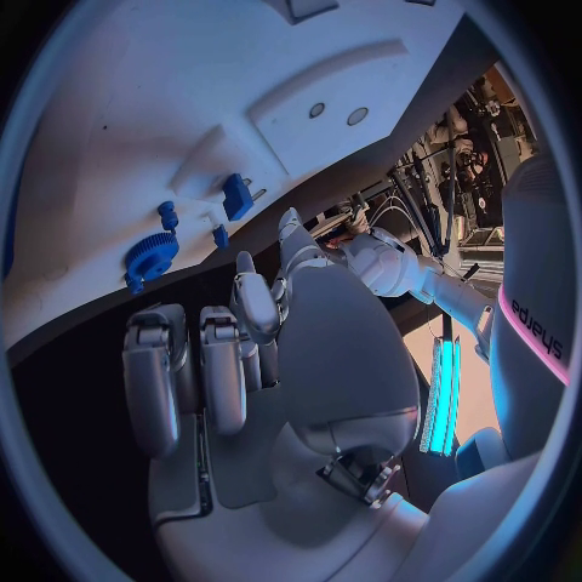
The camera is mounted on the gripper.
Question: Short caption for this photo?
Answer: Robot hand beside blue parts on a white surface

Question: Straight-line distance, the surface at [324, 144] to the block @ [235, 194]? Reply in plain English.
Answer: Measured point to point, the surface at [324, 144] and the block @ [235, 194] are 100 mm apart.

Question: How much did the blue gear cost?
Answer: Can't tell from the photo

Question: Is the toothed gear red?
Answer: No, the toothed gear is blue.

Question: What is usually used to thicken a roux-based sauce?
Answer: Flour cooked in fat

